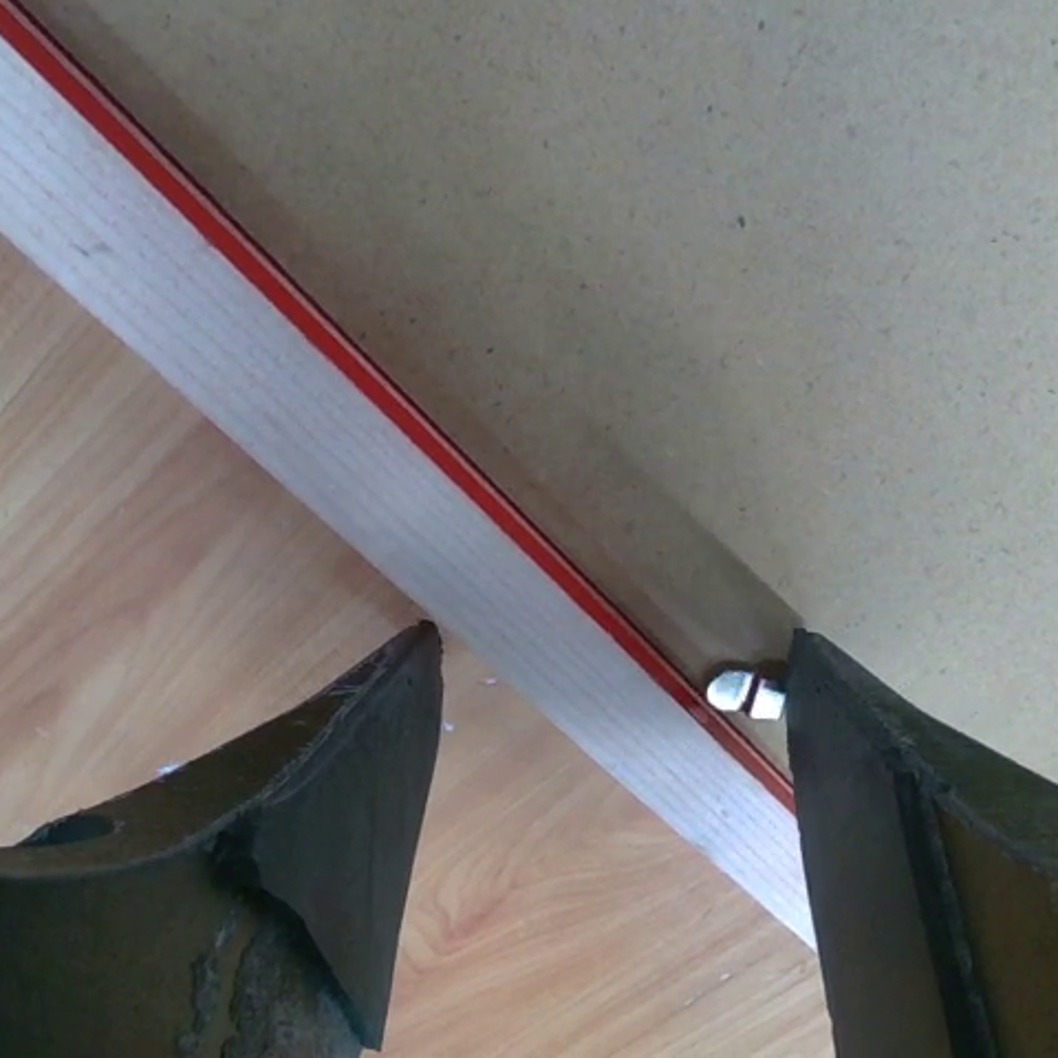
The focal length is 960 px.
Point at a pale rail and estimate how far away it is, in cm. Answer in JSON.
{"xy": [177, 287], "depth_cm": 10.4}
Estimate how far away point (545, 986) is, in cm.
20.0
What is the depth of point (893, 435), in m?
0.14
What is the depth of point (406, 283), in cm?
12.0
